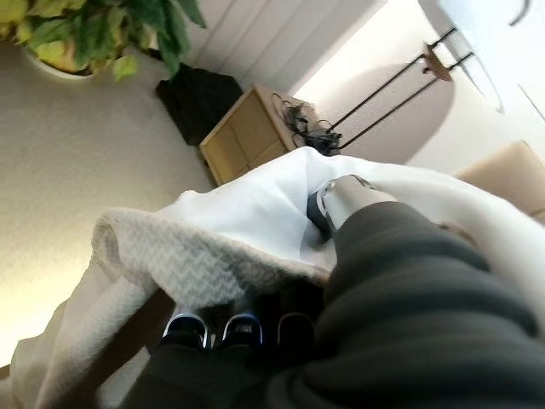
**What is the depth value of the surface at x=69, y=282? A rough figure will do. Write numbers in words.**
Five hundred eight millimetres.

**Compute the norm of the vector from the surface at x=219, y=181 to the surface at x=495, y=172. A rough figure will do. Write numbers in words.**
Six hundred eighty-one millimetres.

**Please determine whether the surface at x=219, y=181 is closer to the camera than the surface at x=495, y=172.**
No.

